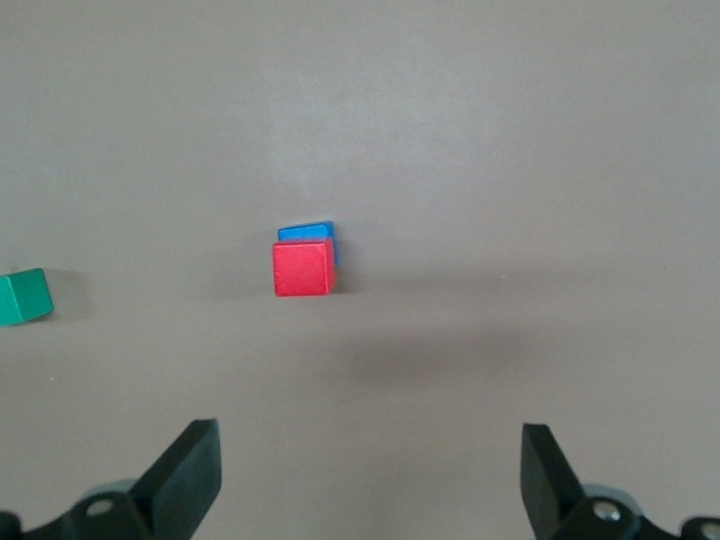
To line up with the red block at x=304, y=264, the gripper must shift left.
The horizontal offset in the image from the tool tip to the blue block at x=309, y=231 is 3.3 inches to the left.
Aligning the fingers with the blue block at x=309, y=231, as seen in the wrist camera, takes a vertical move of 1.4 inches up.
